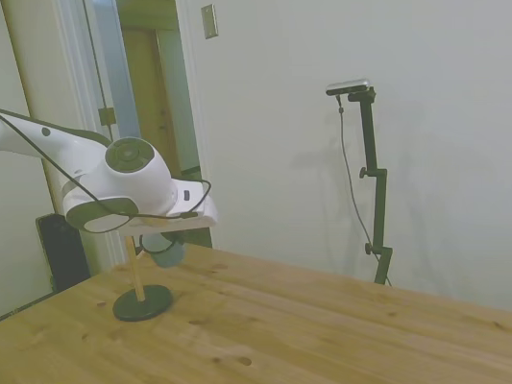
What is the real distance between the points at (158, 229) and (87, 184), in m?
0.219
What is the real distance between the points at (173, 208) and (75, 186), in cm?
16.6
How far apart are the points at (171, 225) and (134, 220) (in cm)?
7.2
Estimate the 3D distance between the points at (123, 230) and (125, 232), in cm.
1.0
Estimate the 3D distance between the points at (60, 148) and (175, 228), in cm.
26.5
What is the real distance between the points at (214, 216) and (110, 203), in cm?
21.7
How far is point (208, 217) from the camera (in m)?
0.714
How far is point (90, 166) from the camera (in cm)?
60.2
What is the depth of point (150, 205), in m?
0.626
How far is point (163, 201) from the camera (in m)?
0.636
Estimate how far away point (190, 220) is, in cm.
73.3
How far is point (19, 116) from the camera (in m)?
0.553
